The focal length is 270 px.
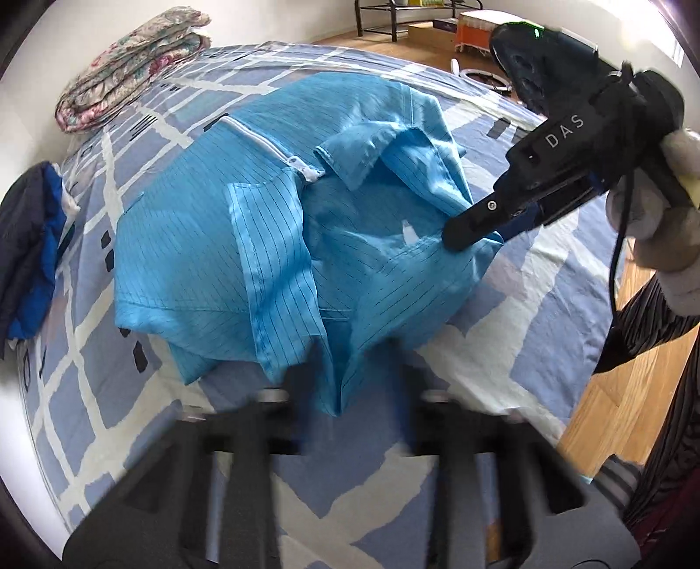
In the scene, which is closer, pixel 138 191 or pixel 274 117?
pixel 274 117

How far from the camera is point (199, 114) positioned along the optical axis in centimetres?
36.5

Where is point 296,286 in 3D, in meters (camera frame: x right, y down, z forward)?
(-0.030, 0.005, 0.148)

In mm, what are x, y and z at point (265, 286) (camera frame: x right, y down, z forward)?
(-45, 5, 138)

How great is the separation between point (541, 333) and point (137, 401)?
33.9 cm

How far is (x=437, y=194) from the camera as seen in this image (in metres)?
0.164

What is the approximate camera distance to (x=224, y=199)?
18.8 centimetres

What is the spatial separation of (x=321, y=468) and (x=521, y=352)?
155mm

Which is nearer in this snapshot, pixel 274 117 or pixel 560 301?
pixel 560 301

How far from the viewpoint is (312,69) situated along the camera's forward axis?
38.1 centimetres

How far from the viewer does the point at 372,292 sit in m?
0.139

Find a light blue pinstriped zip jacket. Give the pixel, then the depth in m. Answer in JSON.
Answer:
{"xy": [271, 245], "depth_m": 0.144}

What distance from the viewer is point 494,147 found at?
245 millimetres

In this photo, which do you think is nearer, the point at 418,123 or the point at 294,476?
the point at 294,476

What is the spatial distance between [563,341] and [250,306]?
218 mm

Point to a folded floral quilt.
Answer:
(131, 65)

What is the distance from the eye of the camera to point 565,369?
0.472ft

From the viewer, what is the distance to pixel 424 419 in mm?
72

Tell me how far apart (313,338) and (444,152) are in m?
0.179
